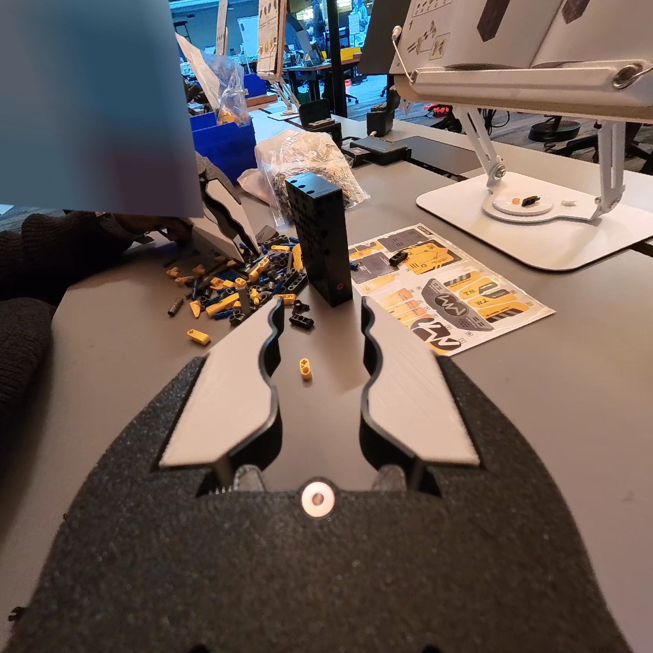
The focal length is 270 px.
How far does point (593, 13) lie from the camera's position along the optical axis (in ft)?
0.550

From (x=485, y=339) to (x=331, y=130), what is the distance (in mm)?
618

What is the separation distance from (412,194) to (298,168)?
181 mm

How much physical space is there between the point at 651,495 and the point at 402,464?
0.547ft

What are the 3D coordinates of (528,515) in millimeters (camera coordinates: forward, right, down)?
(54, 39, 37)

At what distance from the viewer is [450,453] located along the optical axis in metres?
0.064

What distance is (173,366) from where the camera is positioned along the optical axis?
0.792ft

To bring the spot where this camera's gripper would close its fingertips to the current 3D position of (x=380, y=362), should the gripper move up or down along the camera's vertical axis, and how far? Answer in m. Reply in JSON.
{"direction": "down", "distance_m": 0.027}

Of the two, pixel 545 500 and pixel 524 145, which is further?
pixel 524 145

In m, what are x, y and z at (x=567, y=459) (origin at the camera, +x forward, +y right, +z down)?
(0.152, 0.133, 0.074)

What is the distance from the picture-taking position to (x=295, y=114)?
1.238 metres

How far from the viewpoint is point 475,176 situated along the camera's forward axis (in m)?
0.437

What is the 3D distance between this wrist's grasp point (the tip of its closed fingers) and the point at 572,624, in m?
0.132

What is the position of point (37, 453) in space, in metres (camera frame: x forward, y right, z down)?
(0.200, -0.211, 0.093)

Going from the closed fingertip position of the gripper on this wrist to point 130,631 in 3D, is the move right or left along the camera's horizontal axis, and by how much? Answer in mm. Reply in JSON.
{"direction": "left", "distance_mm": 27}

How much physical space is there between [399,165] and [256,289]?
40.9cm

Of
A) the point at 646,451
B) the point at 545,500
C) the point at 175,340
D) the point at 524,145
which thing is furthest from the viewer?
the point at 524,145

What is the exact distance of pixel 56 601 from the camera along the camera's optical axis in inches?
1.70

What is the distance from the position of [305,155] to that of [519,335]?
16.35 inches

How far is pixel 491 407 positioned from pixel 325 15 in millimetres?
6343

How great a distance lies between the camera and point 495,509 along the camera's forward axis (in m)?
0.054

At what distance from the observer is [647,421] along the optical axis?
16.0 centimetres

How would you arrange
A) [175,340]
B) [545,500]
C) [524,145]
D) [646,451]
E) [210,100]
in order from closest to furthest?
[545,500] < [646,451] < [175,340] < [210,100] < [524,145]

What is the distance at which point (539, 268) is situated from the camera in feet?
0.854

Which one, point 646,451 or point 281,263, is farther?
point 281,263

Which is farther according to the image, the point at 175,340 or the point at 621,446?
the point at 175,340

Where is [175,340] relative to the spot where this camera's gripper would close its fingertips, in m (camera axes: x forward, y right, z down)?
(0.112, -0.146, 0.028)
